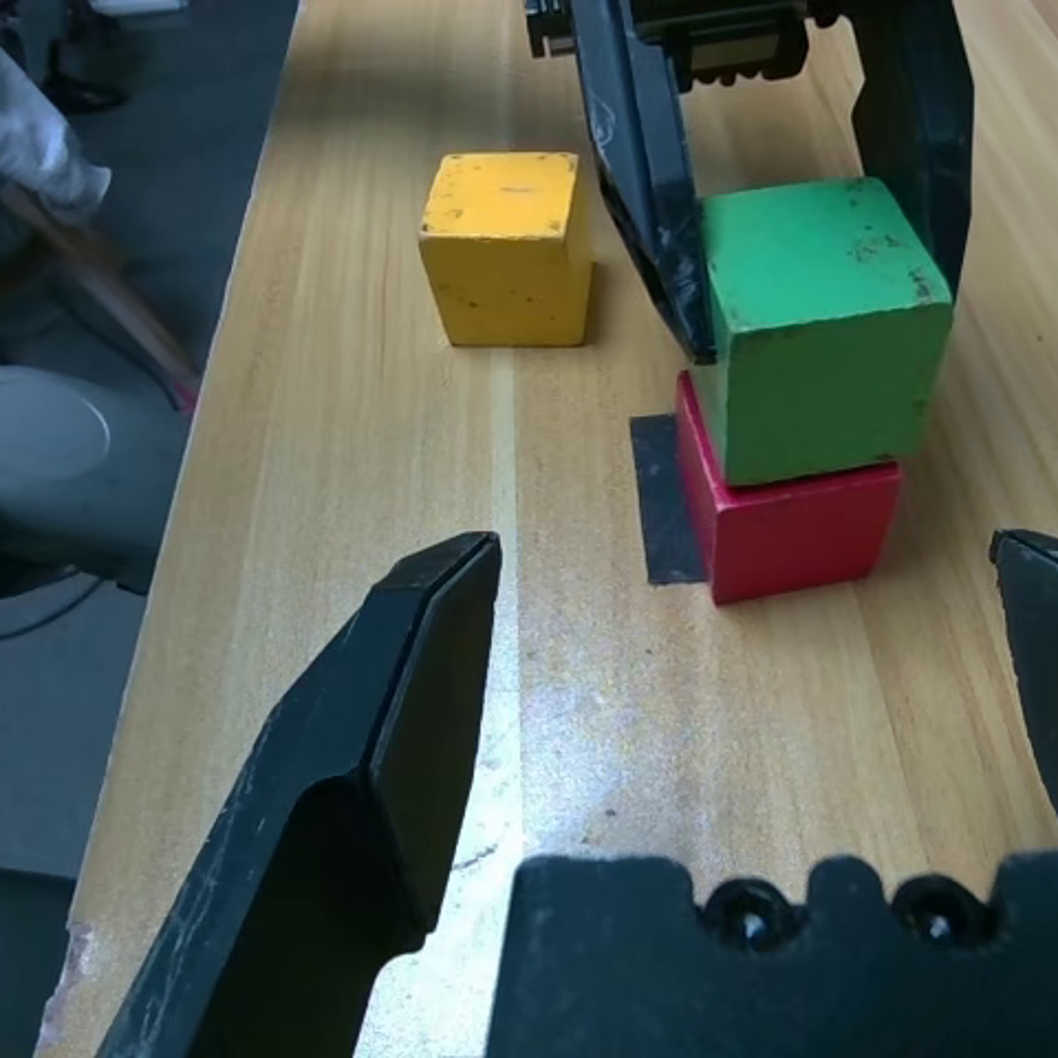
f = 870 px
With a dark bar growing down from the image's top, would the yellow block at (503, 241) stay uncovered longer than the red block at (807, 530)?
No

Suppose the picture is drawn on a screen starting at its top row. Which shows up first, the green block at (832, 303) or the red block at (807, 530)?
The green block

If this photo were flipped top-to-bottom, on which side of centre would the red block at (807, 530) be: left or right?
Right

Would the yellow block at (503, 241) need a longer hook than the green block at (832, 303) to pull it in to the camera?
Yes

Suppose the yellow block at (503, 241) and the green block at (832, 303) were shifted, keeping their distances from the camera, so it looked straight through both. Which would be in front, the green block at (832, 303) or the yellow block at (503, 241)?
The green block

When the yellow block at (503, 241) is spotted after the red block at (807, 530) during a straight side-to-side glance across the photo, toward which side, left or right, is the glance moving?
Left

